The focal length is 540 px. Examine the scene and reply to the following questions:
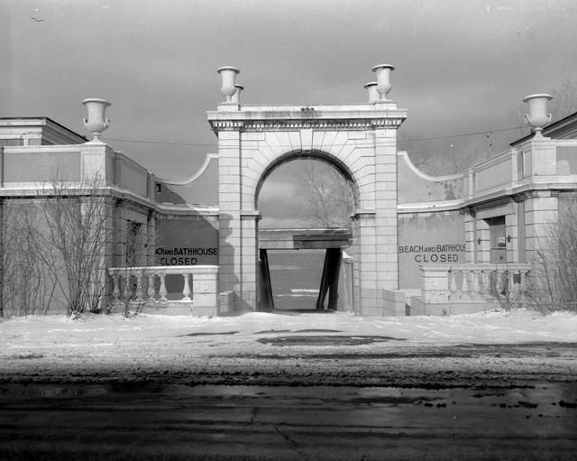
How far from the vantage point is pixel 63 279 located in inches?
552

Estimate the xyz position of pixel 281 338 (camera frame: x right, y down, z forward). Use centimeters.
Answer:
(-13, 206, 1020)

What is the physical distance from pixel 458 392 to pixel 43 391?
4.79m

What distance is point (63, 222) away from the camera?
13.5 metres

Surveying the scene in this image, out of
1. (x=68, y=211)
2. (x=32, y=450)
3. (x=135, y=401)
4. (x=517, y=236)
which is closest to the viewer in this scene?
(x=32, y=450)

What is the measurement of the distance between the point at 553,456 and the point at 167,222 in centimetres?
1811

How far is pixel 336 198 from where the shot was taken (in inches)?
1606

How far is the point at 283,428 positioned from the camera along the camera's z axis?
4957 millimetres

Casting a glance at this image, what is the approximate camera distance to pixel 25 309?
13.6 meters

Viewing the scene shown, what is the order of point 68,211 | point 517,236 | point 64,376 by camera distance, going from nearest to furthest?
1. point 64,376
2. point 68,211
3. point 517,236

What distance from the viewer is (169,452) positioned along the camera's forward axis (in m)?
4.42

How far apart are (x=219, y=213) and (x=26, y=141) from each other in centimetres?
729

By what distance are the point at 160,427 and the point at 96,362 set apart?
10.2 feet

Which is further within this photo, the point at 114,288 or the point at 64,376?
the point at 114,288

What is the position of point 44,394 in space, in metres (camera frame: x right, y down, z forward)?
(-2.80, 1.88, 6.14)

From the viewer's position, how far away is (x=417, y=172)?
2159 cm

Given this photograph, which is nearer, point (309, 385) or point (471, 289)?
point (309, 385)

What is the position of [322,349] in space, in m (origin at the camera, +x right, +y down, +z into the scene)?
(0.55, 1.95, 8.78)

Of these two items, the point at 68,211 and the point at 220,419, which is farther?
the point at 68,211

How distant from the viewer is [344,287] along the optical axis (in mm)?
27969

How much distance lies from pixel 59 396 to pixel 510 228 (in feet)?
46.5

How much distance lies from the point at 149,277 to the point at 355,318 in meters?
5.77

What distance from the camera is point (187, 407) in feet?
18.4
